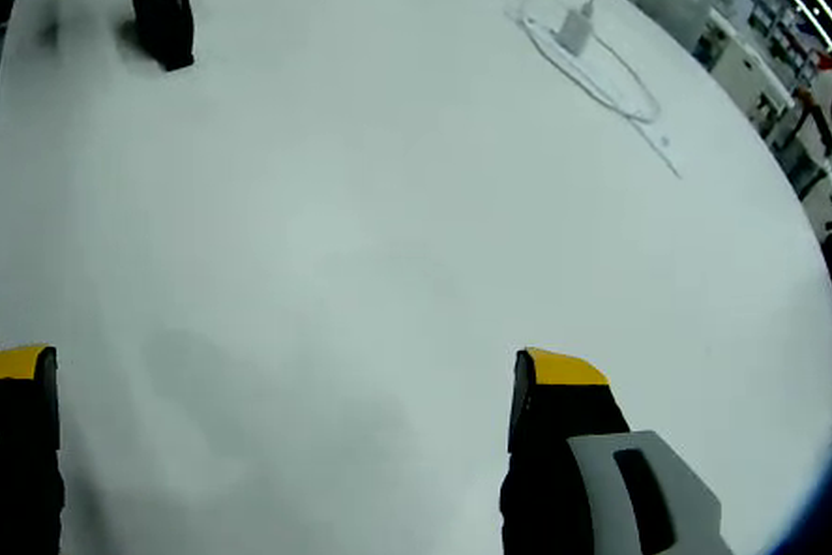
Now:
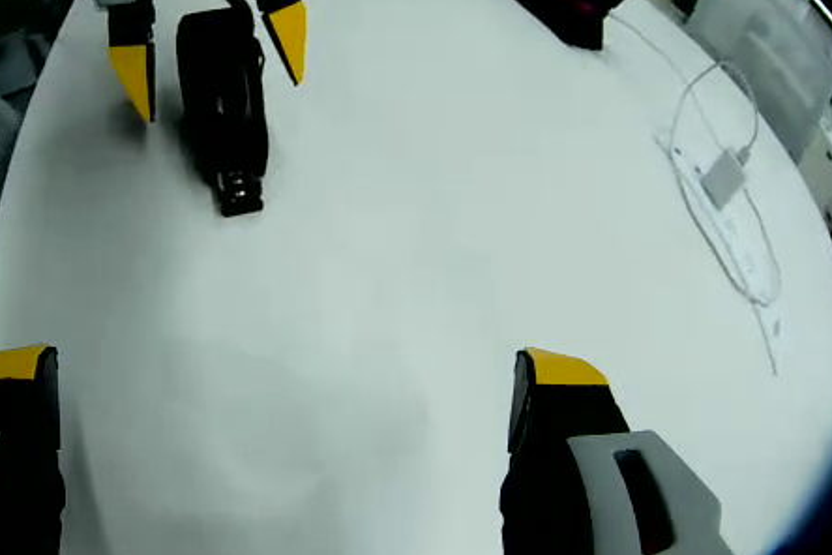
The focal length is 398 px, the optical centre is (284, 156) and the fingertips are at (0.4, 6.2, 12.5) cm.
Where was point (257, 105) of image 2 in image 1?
[185, 0]
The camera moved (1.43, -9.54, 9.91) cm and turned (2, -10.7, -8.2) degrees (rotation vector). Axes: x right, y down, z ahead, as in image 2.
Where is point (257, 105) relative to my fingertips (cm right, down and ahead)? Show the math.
Same point in image 1: (185, 0)
Lens distortion: too large to triangulate
Depth by eye ≈ 20.9 cm
Right of the camera = (x − centre x) × depth / focal length = (257 − 284) × 20.9 / 398 = -1.4 cm
Down from the camera = (y − centre y) × depth / focal length = (105 − 156) × 20.9 / 398 = -2.7 cm
From the fingertips = (right, down, depth) − fingertips = (-1.4, -2.7, 20.9) − (0.4, 6.2, 12.5) = (-1.8, -8.9, 8.4) cm
Would the fingertips close on that exact spot? no
